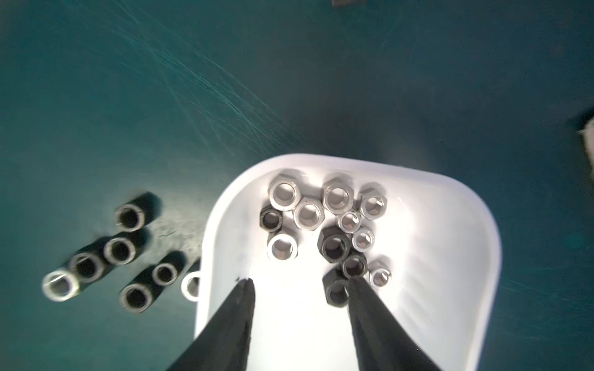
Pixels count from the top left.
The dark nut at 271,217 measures 17 millimeters across.
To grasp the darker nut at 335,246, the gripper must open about 28 millimeters.
